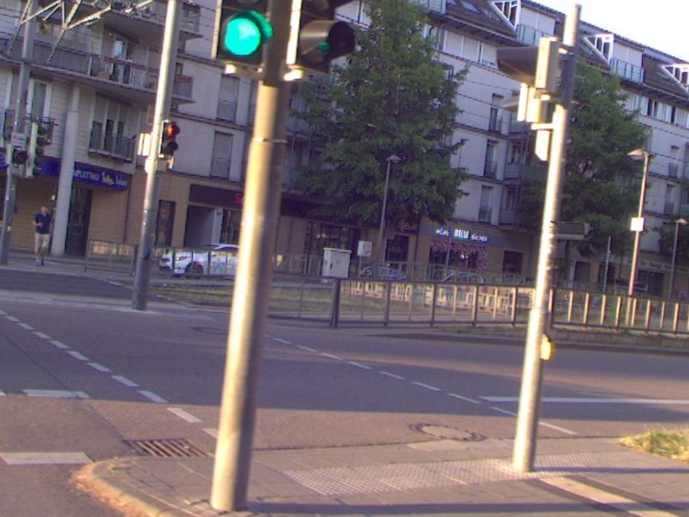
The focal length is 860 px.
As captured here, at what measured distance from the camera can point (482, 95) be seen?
5241cm

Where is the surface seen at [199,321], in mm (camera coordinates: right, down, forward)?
(-2560, 1082, 15186)

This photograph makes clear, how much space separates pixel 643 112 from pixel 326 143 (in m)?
20.4

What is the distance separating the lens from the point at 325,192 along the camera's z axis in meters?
41.0

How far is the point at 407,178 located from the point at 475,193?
14.2 m

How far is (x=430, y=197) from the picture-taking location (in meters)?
38.7

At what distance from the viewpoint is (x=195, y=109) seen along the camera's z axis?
41854mm

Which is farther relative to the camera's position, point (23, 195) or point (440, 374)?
point (23, 195)

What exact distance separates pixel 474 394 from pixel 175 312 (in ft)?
24.1

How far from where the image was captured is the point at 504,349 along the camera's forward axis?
17817mm

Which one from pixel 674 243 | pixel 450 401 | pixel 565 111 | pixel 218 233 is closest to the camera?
pixel 565 111

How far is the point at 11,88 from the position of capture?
109ft

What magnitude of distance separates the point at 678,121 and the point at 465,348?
53.5 meters

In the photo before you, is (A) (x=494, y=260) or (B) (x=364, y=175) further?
(A) (x=494, y=260)

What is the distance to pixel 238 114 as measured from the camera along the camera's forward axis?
1700 inches

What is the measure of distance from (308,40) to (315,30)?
0.12 m

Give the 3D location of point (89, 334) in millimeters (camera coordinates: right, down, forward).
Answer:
(-3478, 1002, 11714)

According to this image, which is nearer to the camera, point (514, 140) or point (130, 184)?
point (130, 184)

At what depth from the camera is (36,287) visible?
60.2ft

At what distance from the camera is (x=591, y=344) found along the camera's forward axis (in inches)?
798

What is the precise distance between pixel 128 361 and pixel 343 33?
642cm

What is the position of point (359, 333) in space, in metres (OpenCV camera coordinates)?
(0.29, 1.38, 16.55)

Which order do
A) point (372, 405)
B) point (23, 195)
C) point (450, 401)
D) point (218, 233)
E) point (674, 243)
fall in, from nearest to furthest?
1. point (372, 405)
2. point (450, 401)
3. point (23, 195)
4. point (218, 233)
5. point (674, 243)
